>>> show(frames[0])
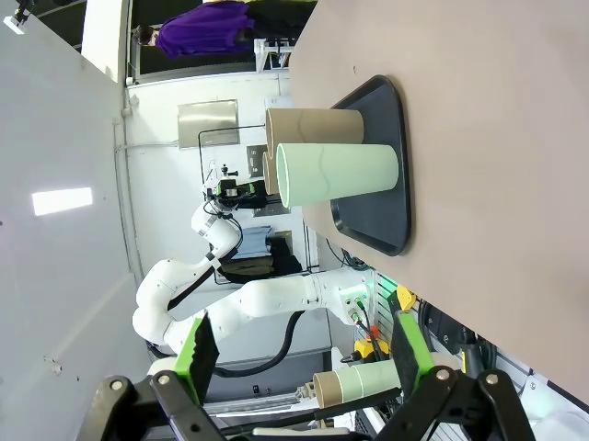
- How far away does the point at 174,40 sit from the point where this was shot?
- About 200.7cm
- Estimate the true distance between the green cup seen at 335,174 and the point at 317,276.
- About 60.4cm
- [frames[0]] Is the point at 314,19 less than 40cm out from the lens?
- No
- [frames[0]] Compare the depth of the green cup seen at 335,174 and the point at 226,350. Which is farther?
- The point at 226,350
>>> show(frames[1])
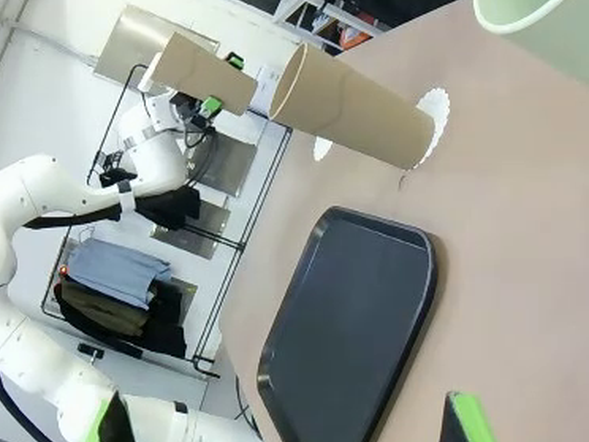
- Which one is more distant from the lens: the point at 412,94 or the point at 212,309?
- The point at 212,309
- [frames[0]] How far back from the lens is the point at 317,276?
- About 98.5cm
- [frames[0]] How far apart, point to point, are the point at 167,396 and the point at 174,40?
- About 251.9cm
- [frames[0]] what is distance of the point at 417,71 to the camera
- About 35.4cm
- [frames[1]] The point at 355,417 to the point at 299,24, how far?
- About 361.2cm
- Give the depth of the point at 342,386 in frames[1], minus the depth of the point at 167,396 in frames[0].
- 46.1cm
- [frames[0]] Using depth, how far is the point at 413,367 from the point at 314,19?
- About 82.3cm
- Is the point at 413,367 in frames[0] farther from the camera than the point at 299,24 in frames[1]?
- No
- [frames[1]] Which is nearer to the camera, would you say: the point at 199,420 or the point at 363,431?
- The point at 363,431
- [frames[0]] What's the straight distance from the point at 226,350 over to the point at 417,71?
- About 452.1cm
